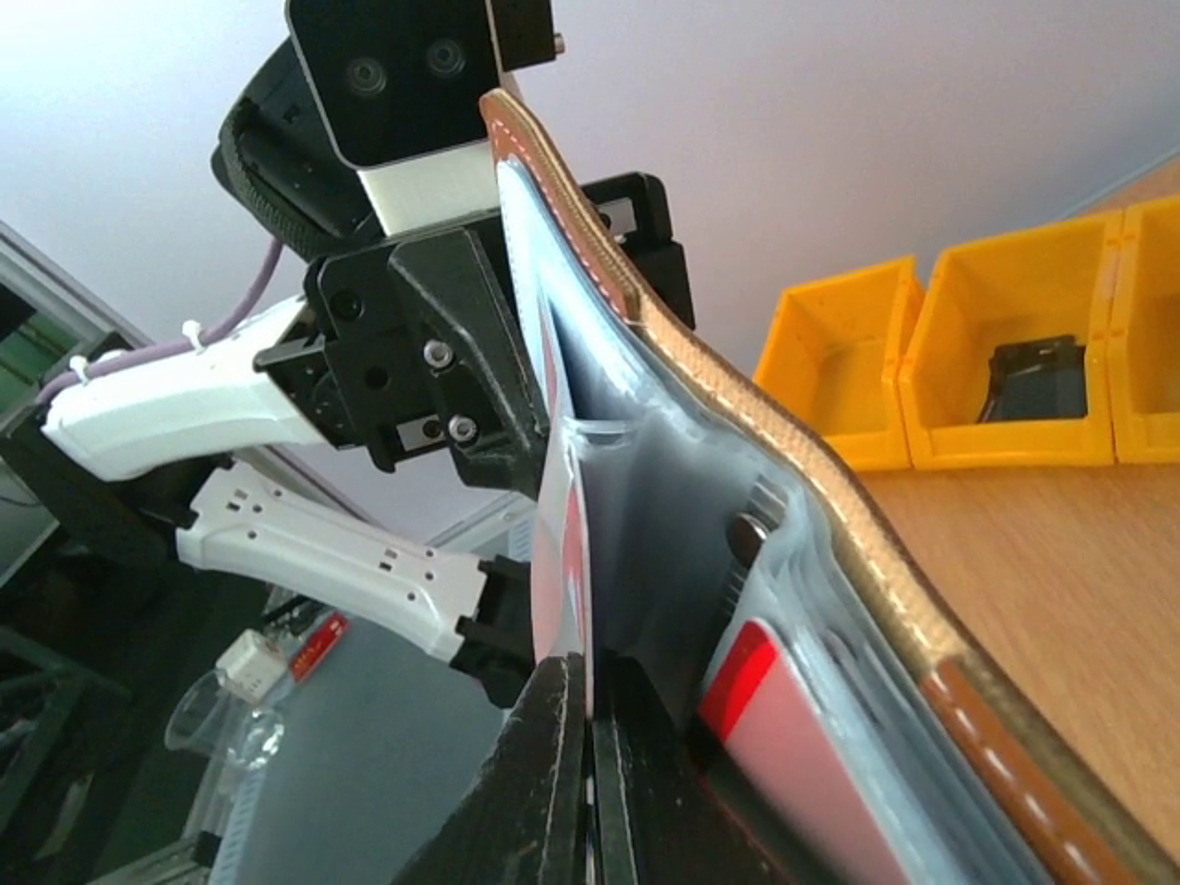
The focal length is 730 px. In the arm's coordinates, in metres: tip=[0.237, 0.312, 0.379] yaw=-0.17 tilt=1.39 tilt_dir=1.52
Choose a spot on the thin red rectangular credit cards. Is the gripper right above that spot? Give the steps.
Thin red rectangular credit cards: pixel (738, 681)
Where the gripper would land: below the picture
Error right in the picture ≈ 0.022 m
Error up in the picture ≈ -0.009 m (measured in the arm's xy plane; from this camera angle, the point appears above the landing spot)
Picture right, in the arm's axes = (cos(yaw), sin(yaw)) = (cos(-0.17), sin(-0.17)) = (0.986, -0.169)
Picture up, in the arm's axes = (-sin(yaw), cos(yaw)) = (0.169, 0.986)
Move = error right × picture right + error up × picture up = 0.022 × (0.986, -0.169) + (-0.009) × (0.169, 0.986) = (0.020, -0.013) m
New position = tip + move = (0.237, 0.312) + (0.020, -0.013) = (0.257, 0.299) m
Length of the move = √(0.020² + (-0.013)²) = 0.024 m
Lined up (within 0.02 m)? 0.024 ≥ 0.02, so no
